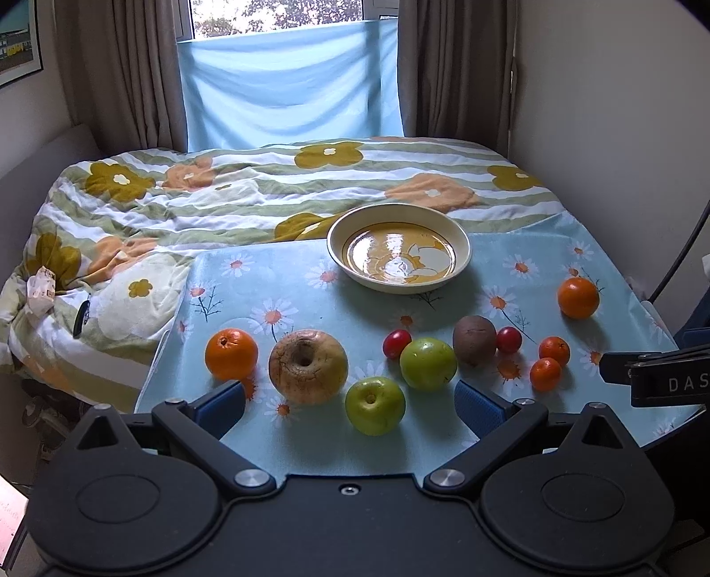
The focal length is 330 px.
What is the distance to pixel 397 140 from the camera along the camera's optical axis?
1.281 m

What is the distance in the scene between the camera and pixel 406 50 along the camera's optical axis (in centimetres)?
115.2

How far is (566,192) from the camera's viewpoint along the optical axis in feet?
3.455

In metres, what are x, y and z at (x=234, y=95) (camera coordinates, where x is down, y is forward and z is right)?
(-1.082, 1.356, -0.587)

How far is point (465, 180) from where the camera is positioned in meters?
1.047

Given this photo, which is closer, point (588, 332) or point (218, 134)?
point (588, 332)

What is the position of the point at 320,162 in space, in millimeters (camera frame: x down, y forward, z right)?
(-543, 1149, -109)

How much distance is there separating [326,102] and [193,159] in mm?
720

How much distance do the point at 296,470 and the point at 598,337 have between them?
40.2 cm

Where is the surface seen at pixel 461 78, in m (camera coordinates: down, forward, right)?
(-1.089, 1.230, 0.530)

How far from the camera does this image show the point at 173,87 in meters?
1.184

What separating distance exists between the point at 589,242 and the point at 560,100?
92.3 centimetres

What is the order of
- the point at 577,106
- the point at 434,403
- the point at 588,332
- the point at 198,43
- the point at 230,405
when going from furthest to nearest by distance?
the point at 198,43
the point at 577,106
the point at 588,332
the point at 434,403
the point at 230,405

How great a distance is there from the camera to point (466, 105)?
4.347 feet

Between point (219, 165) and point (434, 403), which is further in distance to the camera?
point (219, 165)

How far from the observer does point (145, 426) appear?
8.1 centimetres

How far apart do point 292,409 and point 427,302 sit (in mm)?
209

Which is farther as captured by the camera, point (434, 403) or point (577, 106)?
point (577, 106)

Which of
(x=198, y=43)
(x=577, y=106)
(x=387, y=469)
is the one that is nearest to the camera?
(x=387, y=469)

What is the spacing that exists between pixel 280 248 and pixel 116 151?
5.004 feet

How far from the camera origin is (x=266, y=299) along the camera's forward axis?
1.390 feet

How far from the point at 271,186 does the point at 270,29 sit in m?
0.944

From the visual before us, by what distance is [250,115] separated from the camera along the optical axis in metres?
1.444
